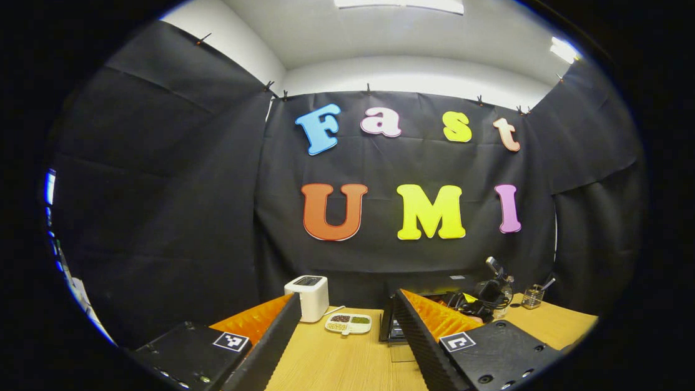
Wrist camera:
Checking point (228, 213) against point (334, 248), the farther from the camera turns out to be point (334, 248).
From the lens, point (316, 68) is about 56.4 in away.
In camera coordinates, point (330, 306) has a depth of 26.8 in.
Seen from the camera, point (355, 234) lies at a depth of 33.2 in.
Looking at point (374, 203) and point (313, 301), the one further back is point (374, 203).
